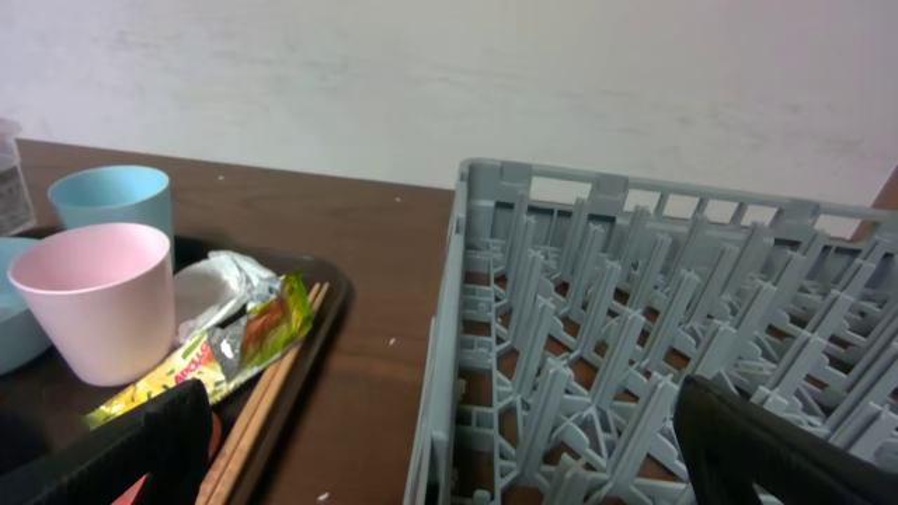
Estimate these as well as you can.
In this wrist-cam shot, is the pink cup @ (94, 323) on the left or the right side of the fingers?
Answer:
left
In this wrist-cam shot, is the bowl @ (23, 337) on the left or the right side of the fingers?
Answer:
left
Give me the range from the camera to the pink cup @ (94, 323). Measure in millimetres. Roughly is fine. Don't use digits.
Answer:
two hundred forty-nine millimetres
